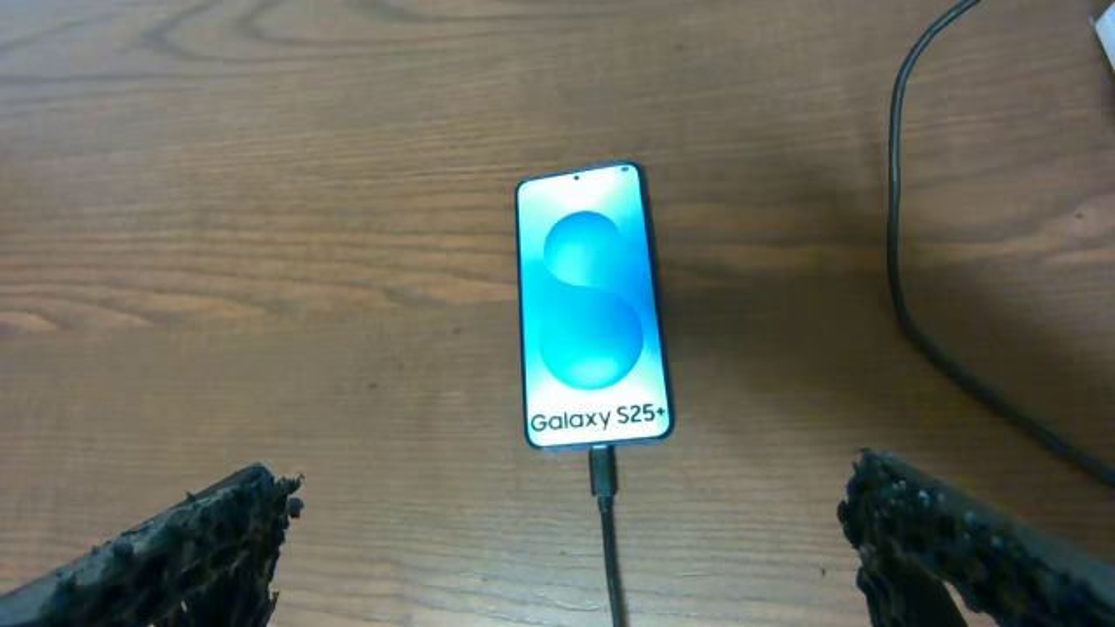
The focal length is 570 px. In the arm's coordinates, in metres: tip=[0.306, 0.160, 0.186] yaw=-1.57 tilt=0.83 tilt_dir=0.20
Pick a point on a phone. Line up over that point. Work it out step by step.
Phone: at (598, 401)
Going straight down, the gripper lands at: (636, 532)
Gap right in the image ≈ -0.015 m
Gap up in the image ≈ 0.062 m
Image right, in the arm's axes = (cos(yaw), sin(yaw)) = (cos(-1.57), sin(-1.57)) = (0.001, -1.000)
Image up, in the arm's axes = (-sin(yaw), cos(yaw)) = (1.000, 0.001)
Move = gap right × image right + gap up × image up = -0.015 × (0.001, -1.000) + 0.062 × (1.000, 0.001) = (0.062, 0.015) m
New position = tip + move = (0.306, 0.160) + (0.062, 0.015) = (0.368, 0.175) m
Distance to move = √(0.062² + 0.015²) = 0.064 m
Lined up before the move (within 0.02 m)? 0.064 ≥ 0.02, so no
